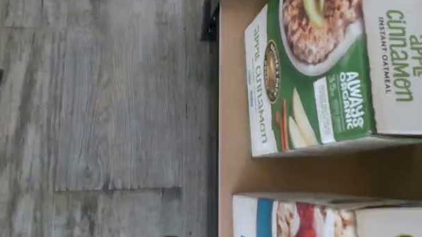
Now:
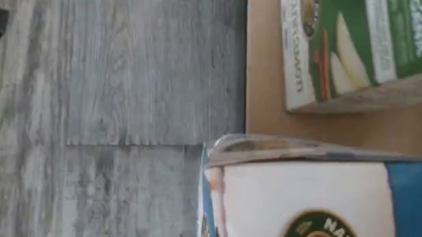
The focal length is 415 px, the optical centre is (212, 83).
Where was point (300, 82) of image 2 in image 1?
[264, 135]
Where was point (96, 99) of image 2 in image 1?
[82, 148]
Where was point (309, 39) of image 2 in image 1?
[272, 103]
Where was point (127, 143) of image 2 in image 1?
[110, 188]
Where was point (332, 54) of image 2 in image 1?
[290, 117]
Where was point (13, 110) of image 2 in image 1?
[5, 160]
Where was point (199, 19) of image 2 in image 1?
[174, 77]
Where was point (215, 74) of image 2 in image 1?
[188, 125]
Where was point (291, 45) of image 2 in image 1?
[256, 105]
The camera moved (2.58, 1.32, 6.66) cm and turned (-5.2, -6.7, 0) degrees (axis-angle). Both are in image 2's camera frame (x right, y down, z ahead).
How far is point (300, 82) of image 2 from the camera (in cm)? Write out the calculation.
Match in image 1: (264, 135)
Lens distortion: small
With the camera's turn undone = (264, 135) rotated by (5.2, 6.7, 0) degrees = (314, 98)
Parallax in y = 98 - 82 = 16 px
Pixels from centre = 98 - 83 = 15 px
Depth = (focal length × move down - pixels from centre × move ahead) / parallax = (415 × 1.32 - 15 × 6.66) / 16 = (547.8 - 99.9) / 16 = 447.9 / 16 = 28.0 cm
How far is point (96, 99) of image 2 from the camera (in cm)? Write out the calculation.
Match in image 1: (82, 148)
Lens distortion: small
With the camera's turn undone = (82, 148) rotated by (5.2, 6.7, 0) degrees = (135, 109)
Parallax in x = 135 - 96 = 39 px
Pixels from centre = 135 - 212 = -77 px
Depth = (focal length × move right - pixels from centre × move ahead) / parallax = (415 × 2.58 - (-77) × 6.66) / 39 = (1070.7 - (-512.82)) / 39 = 1583.52 / 39 = 40.6 cm
